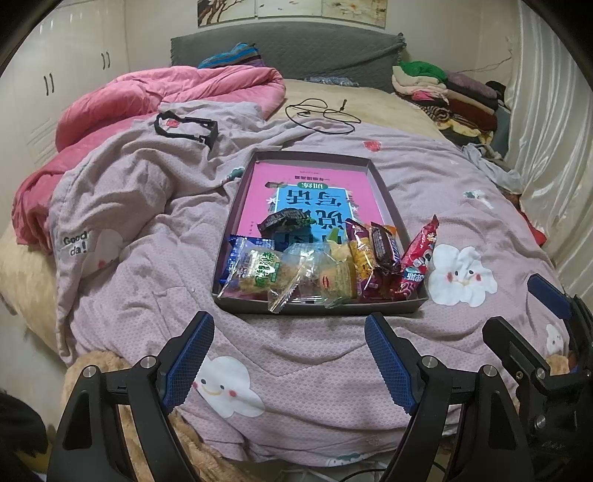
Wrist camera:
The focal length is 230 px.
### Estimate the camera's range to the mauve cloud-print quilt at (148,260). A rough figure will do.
approximately 26 centimeters

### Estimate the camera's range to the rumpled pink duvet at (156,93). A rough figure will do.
approximately 55 centimeters

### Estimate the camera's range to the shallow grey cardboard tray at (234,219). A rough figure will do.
approximately 30 centimeters

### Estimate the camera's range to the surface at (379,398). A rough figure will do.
approximately 18 centimeters

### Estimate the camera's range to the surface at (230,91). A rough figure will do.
approximately 71 centimeters

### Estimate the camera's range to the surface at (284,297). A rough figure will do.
approximately 20 centimeters

